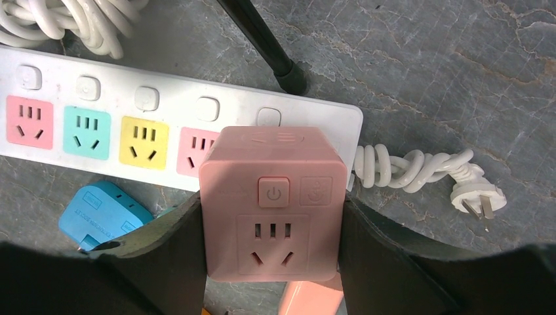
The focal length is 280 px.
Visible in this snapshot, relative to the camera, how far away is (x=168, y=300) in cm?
7.9

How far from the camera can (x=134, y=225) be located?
0.222m

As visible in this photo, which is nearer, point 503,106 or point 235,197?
point 235,197

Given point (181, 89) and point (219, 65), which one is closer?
point (181, 89)

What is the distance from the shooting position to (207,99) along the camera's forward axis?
0.187 m

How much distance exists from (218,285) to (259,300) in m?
0.038

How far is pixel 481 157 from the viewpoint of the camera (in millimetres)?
211

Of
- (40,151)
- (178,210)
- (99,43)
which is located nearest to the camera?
(178,210)

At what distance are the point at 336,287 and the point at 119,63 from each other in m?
0.237

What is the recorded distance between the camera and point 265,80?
21.2 centimetres

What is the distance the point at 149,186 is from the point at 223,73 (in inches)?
4.35

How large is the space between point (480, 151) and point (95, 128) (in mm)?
280

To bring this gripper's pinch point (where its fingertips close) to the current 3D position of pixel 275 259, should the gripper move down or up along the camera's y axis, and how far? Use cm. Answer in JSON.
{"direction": "down", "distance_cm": 2.6}

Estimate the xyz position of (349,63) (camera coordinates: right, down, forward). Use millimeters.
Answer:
(53, -69, 206)

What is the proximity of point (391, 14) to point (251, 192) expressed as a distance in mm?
170

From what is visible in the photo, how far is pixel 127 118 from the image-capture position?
193 mm

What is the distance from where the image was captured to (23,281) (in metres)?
0.038

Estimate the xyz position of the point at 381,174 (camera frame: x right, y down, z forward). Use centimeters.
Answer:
(7.2, 1.1, 19.4)

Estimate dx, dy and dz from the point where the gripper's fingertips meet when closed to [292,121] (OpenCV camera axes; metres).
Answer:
(0.011, -0.041, 0.037)

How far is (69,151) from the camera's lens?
20.1cm

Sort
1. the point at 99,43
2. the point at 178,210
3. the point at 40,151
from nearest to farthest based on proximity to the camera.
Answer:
1. the point at 178,210
2. the point at 99,43
3. the point at 40,151

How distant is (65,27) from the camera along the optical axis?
0.176 m

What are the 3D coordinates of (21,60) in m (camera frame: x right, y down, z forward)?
(-0.173, -0.067, 0.190)

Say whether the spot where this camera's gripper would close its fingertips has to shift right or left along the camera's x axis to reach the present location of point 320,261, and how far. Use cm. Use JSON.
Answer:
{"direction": "right", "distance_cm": 2.0}

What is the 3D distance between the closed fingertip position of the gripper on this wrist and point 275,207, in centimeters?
3.6

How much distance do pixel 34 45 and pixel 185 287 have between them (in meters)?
0.211
